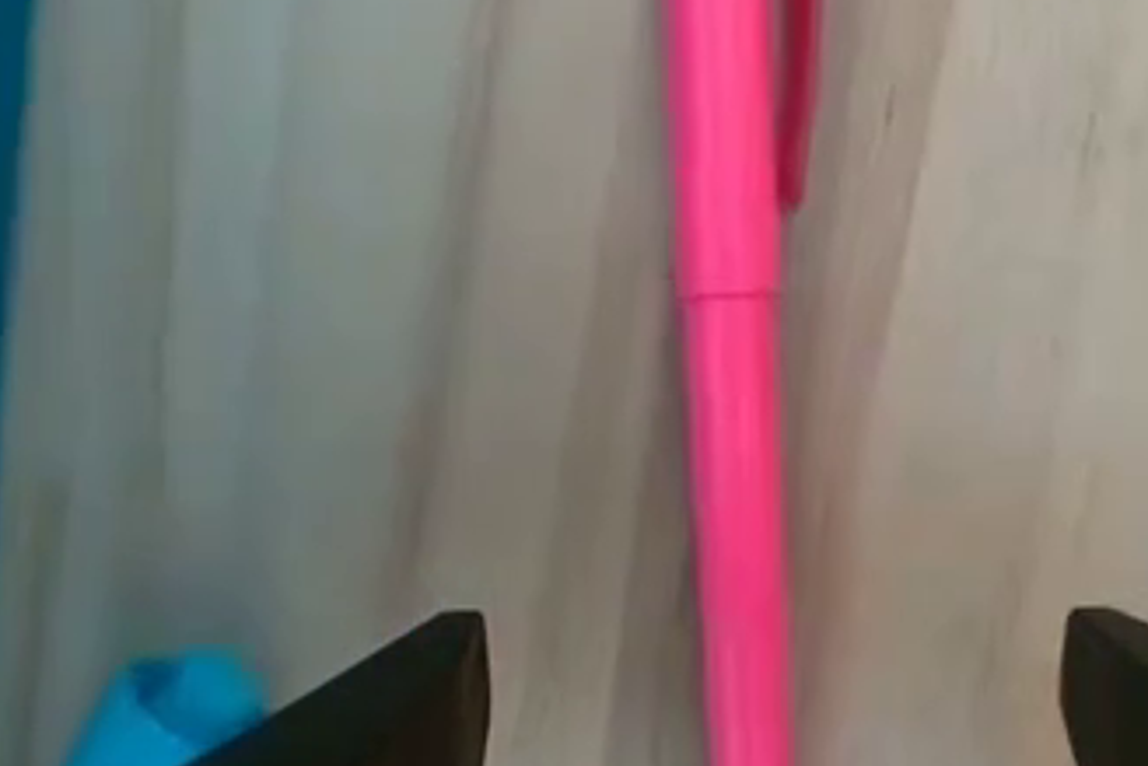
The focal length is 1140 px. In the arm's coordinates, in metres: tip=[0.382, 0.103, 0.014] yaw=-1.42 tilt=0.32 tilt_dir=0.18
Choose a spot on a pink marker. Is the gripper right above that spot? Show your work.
Pink marker: at (729, 498)
Spot straight below the gripper: (777, 638)
Gap right in the image ≈ -0.006 m
Gap up in the image ≈ 0.016 m
Image right, in the arm's axes = (cos(yaw), sin(yaw)) = (cos(-1.42), sin(-1.42)) = (0.150, -0.989)
Image up, in the arm's axes = (-sin(yaw), cos(yaw)) = (0.989, 0.150)
Move = gap right × image right + gap up × image up = -0.006 × (0.150, -0.989) + 0.016 × (0.989, 0.150) = (0.015, 0.008) m
Goal = tip + move = (0.382, 0.103) + (0.015, 0.008) = (0.397, 0.111) m
Distance to move = √(0.015² + 0.008²) = 0.017 m
Lined up (within 0.02 m)? 0.017 < 0.02, so yes
